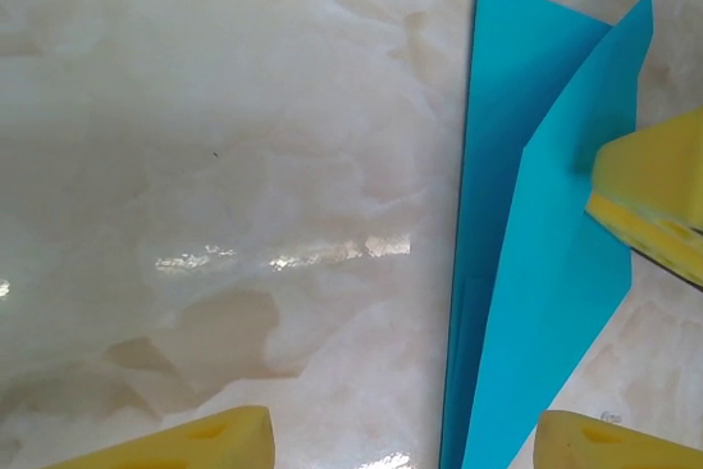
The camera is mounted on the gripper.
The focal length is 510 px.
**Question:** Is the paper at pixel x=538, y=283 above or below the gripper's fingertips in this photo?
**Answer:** above

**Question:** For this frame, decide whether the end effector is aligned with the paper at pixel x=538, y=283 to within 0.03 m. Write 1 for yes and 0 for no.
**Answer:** 0

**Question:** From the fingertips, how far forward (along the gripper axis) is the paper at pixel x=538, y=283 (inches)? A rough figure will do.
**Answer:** 3 in

